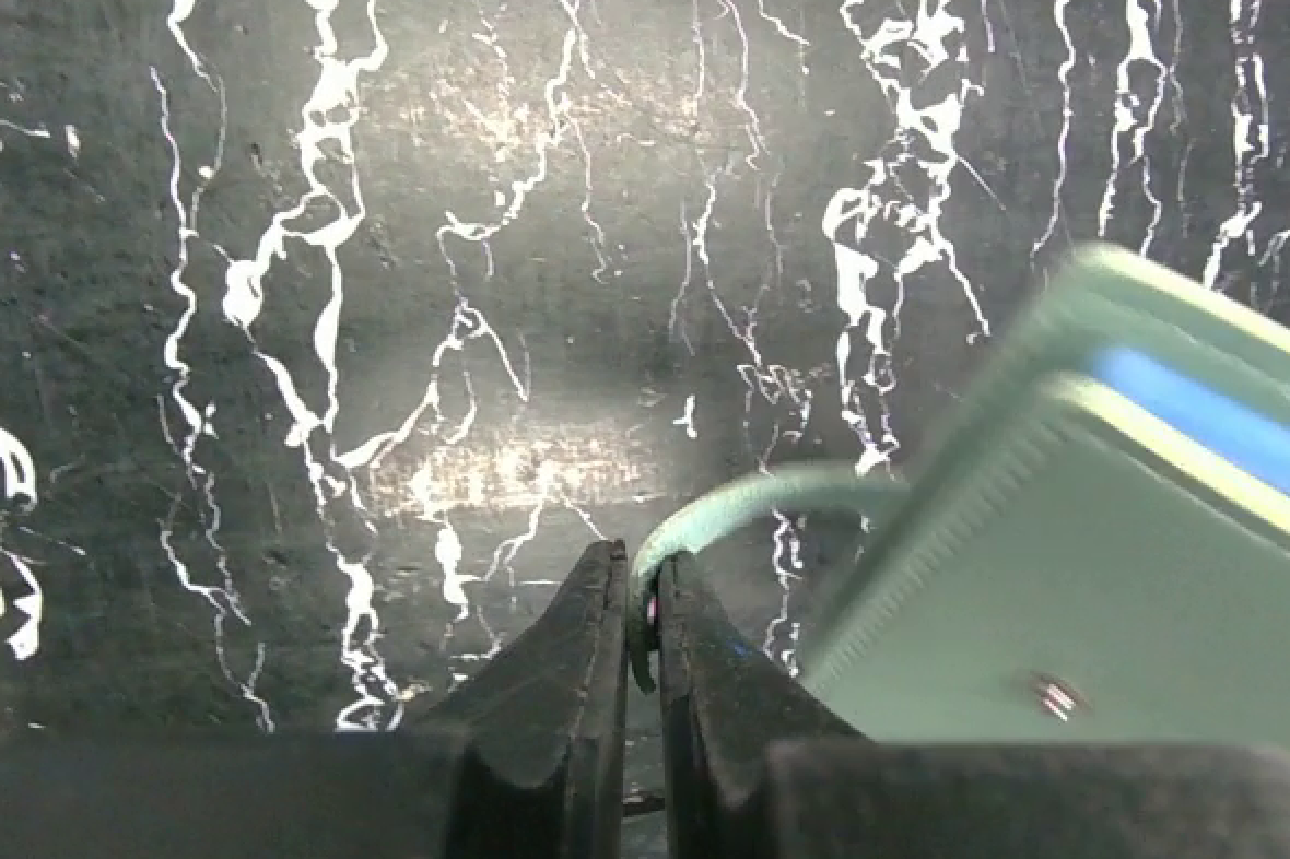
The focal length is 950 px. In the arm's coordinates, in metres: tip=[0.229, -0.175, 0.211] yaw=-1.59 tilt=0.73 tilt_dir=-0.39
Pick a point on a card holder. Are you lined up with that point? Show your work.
Card holder: pixel (1256, 624)
Spot straight below the gripper: (474, 400)
Offset right in the picture ≈ 0.039 m
Offset up in the picture ≈ 0.014 m, after correcting for the viewing angle (in raw pixels, the point is below the landing spot)
Picture right, in the arm's axes = (cos(yaw), sin(yaw)) = (cos(-1.59), sin(-1.59)) = (-0.019, -1.000)
Picture up, in the arm's axes = (-sin(yaw), cos(yaw)) = (1.000, -0.019)
Move = offset right × picture right + offset up × picture up = 0.039 × (-0.019, -1.000) + 0.014 × (1.000, -0.019) = (0.013, -0.039) m
New position = tip + move = (0.229, -0.175) + (0.013, -0.039) = (0.242, -0.214) m
Distance to move = √(0.013² + (-0.039)²) = 0.041 m
Lined up (within 0.02 m)? 0.041 ≥ 0.02, so no
